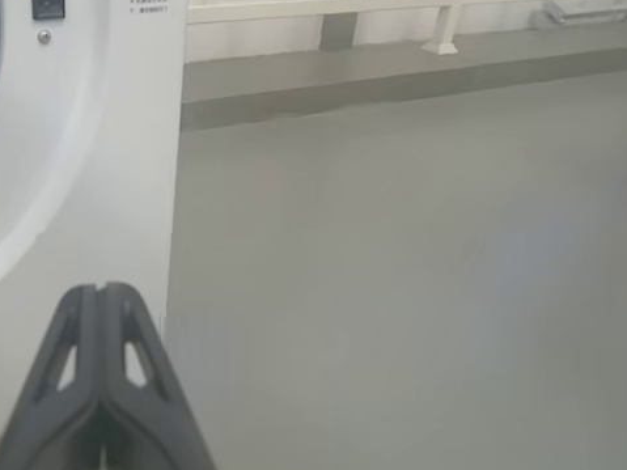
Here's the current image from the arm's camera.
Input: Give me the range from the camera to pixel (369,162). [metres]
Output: 1.34 metres, roughly.
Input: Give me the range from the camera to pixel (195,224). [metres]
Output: 1.04 metres, roughly.
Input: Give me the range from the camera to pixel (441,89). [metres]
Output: 1.72 metres, roughly.
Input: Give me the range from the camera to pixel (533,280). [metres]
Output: 1.06 metres, roughly.
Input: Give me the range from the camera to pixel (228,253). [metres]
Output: 0.99 metres, roughly.
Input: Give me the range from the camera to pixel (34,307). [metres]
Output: 0.47 metres, roughly.
